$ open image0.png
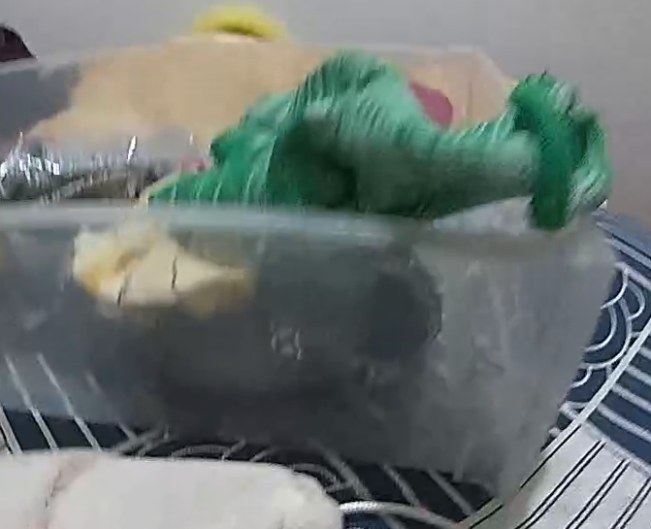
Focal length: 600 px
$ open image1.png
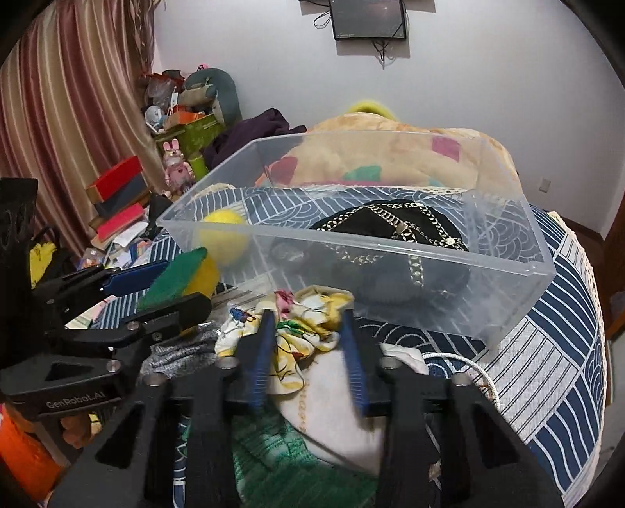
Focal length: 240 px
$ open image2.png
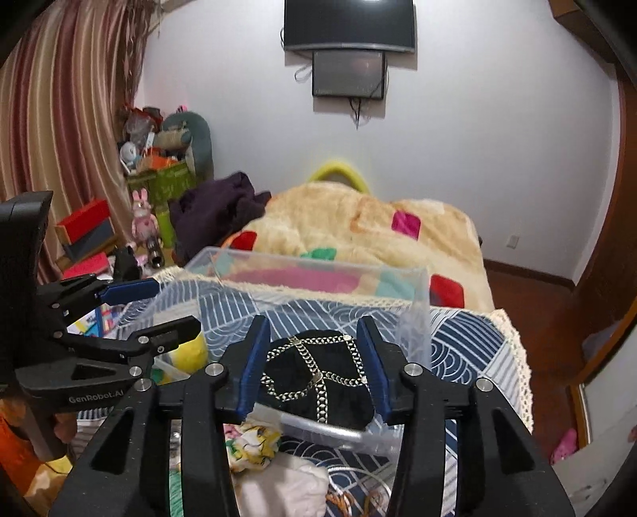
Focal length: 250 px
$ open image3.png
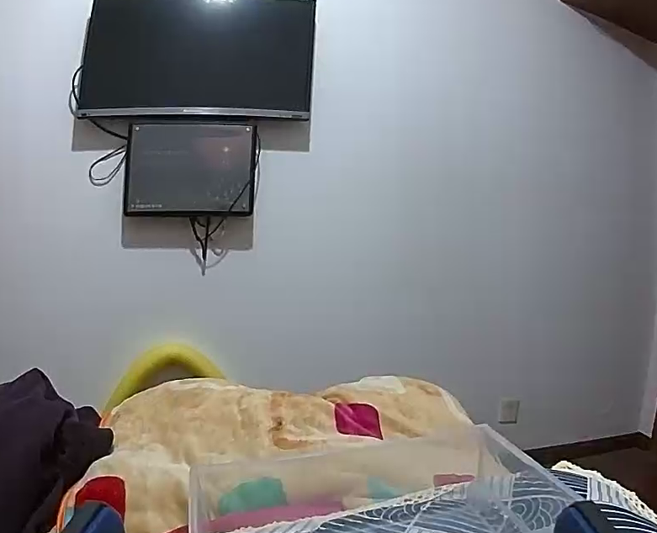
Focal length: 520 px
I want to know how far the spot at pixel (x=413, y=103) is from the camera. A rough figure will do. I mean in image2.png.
About 107 cm

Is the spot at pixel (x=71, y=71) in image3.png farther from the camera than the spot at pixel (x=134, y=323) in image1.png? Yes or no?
Yes

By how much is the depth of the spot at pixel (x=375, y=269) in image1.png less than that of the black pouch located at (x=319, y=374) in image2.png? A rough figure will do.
7 cm

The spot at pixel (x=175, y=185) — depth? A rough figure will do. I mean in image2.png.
About 137 cm

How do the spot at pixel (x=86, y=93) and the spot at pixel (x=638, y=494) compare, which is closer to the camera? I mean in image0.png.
The spot at pixel (x=638, y=494)

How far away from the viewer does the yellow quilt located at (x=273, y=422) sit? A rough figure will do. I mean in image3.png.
About 84 cm

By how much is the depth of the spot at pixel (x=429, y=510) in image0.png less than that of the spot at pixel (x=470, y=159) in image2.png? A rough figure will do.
99 cm

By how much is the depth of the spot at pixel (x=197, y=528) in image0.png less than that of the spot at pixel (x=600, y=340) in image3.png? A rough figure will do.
196 cm

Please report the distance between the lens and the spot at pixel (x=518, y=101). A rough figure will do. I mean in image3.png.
About 188 cm

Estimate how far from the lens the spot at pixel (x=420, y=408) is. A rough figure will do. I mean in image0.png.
About 14 cm

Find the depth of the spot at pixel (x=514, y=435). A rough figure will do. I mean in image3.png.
About 196 cm

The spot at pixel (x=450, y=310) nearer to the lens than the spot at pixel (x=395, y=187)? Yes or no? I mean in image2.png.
Yes

